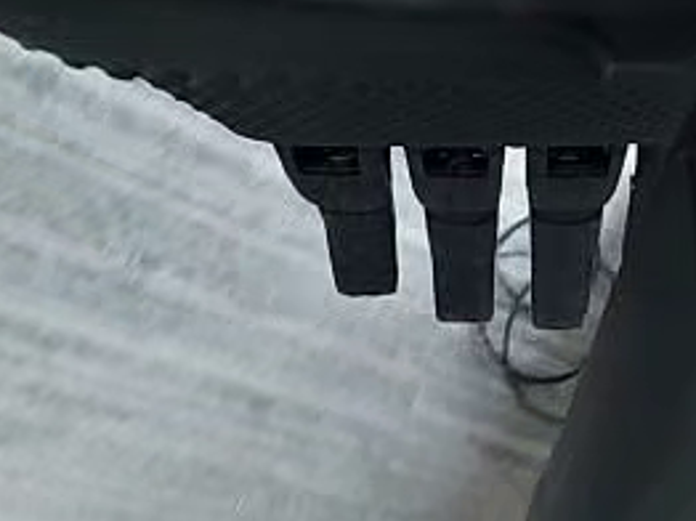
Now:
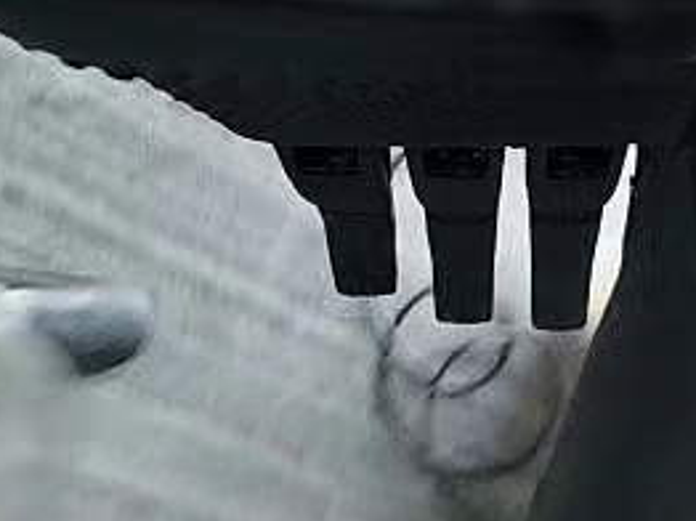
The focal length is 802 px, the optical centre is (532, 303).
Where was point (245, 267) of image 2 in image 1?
hidden
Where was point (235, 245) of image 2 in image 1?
hidden
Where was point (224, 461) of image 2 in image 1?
[333, 366]
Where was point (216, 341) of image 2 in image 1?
[323, 268]
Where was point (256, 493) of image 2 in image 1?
[359, 389]
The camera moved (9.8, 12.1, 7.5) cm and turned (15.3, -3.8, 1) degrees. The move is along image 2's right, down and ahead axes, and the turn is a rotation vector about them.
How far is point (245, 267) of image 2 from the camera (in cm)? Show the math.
Match in image 1: hidden, so can't triangulate
Estimated depth: about 56.9 cm
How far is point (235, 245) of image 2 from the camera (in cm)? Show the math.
Match in image 1: hidden, so can't triangulate
Estimated depth: about 56.5 cm
